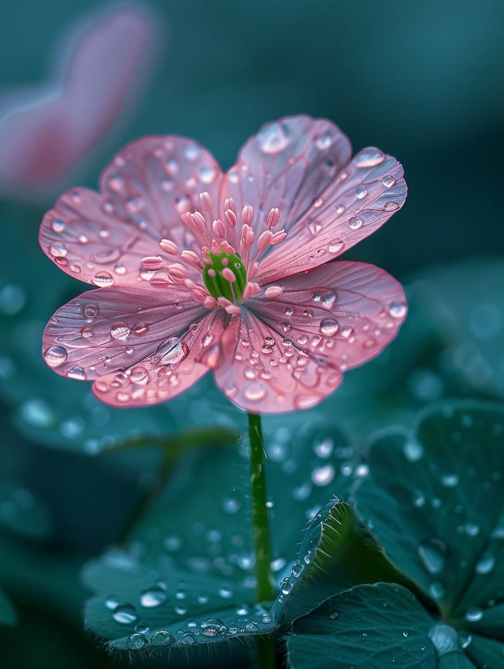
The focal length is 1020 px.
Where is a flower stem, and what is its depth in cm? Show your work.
Pixel: (260, 511)
Endpoints: (253, 413), (265, 600)
Apparent span = sqrt((265 - 253)^2 + (600 - 413)^2) = 187 px
Physical span ≈ 1.3 cm
Depth = focal length * physical span / apparent span = 1020 * 1.3 / 187 = 7.1 cm
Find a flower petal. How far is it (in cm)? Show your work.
Pixel: (131, 210)
Endpoints: (57, 264), (209, 155)
Apparent span = sqrt((209 - 57)^2 + (264 - 155)^2) = 187 px
Physical span ≈ 1.5 cm
Depth = focal length * physical span / apparent span = 1020 * 1.5 / 187 = 8.2 cm
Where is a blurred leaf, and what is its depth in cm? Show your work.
Pixel: (219, 546)
Endpoints: (98, 634), (351, 452)
Apparent span = sqrt((351 - 98)^2 + (634 - 452)^2) = 312 px
Physical span ≈ 2.5 cm
Depth = focal length * physical span / apparent span = 1020 * 2.5 / 312 = 8.2 cm
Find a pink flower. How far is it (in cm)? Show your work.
Pixel: (227, 268)
Endpoints: (48, 324), (403, 201)
Apparent span = sqrt((403 - 48)^2 + (324 - 201)^2) = 376 px
Physical span ≈ 2.7 cm
Depth = focal length * physical span / apparent span = 1020 * 2.7 / 376 = 7.3 cm
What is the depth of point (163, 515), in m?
0.095
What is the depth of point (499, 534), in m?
0.079
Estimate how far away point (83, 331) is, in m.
0.070
